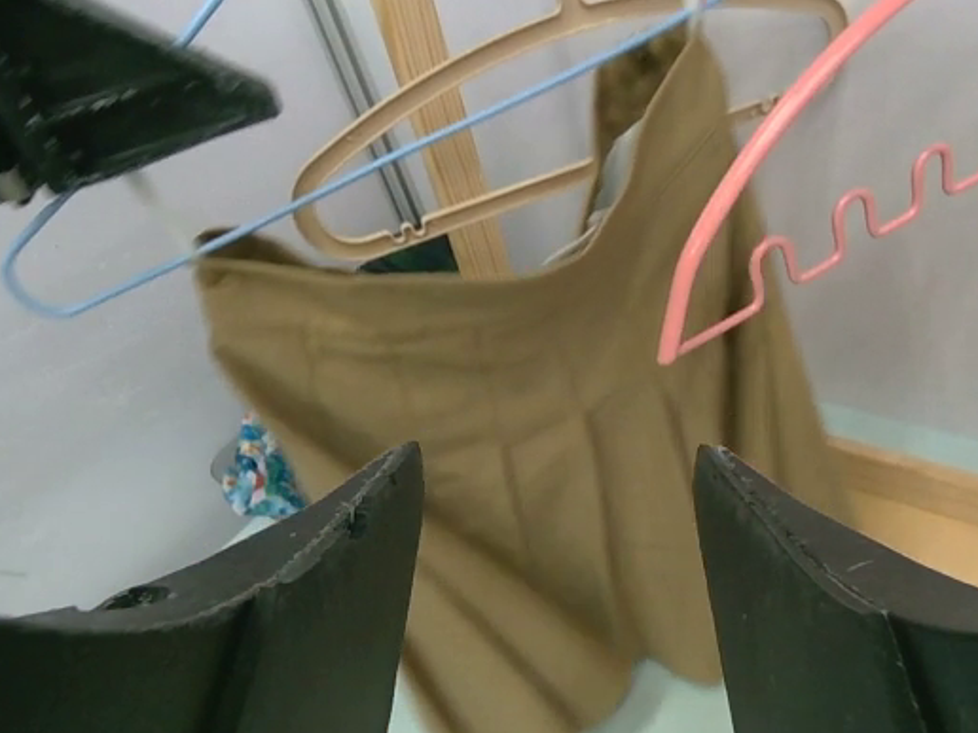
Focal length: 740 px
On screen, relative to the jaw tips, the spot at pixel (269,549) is lower.
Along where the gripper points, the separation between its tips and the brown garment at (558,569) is 11.9 centimetres.
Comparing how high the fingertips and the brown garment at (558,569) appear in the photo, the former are higher.
